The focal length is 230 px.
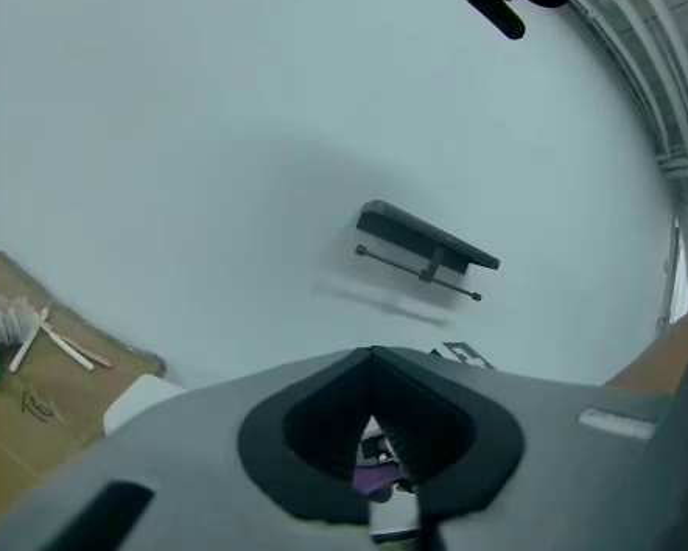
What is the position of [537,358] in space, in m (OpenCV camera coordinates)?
(0.630, 0.303, 0.634)

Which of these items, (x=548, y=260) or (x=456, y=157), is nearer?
(x=456, y=157)

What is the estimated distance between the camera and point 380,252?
47.4 centimetres

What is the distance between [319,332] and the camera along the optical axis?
48.2 centimetres

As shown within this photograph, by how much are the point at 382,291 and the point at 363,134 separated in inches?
12.96

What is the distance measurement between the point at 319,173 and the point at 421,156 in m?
0.224

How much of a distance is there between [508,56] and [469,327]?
82.7cm

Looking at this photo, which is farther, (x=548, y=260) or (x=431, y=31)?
(x=548, y=260)

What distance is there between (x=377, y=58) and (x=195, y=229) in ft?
1.759

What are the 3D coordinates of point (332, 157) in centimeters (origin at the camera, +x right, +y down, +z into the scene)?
(-2.5, -22.7, 42.0)

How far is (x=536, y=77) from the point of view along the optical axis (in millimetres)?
452

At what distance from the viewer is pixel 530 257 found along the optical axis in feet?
1.800

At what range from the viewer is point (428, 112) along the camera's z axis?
43.0 cm

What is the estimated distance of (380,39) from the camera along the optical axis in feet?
1.244

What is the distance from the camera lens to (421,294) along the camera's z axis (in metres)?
0.507

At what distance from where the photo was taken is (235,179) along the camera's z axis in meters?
0.400

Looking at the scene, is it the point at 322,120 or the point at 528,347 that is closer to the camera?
the point at 322,120
